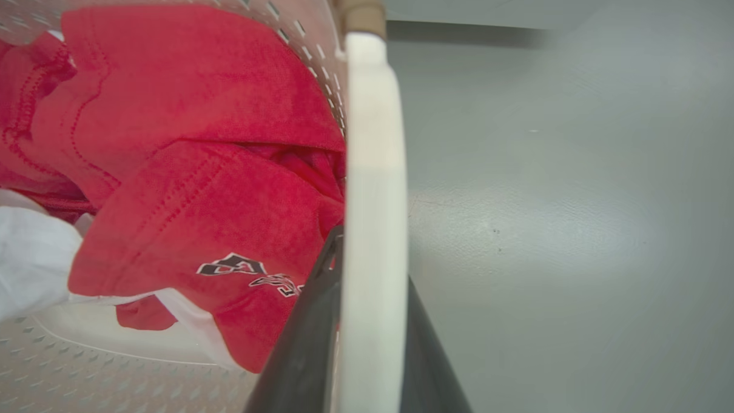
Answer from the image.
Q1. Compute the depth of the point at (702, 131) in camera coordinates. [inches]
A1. 7.9 in.

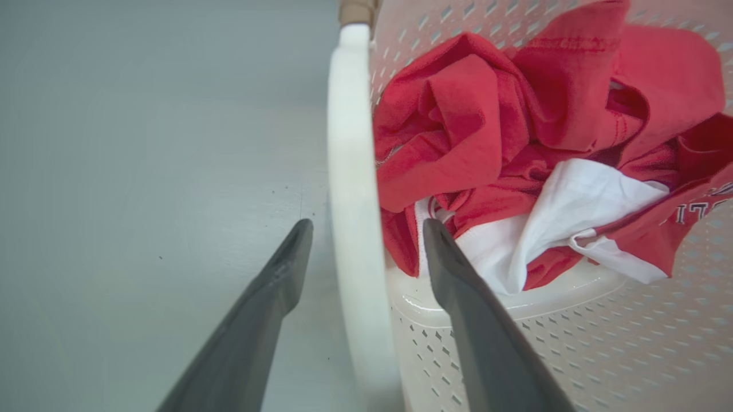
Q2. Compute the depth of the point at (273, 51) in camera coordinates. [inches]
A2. 8.8 in.

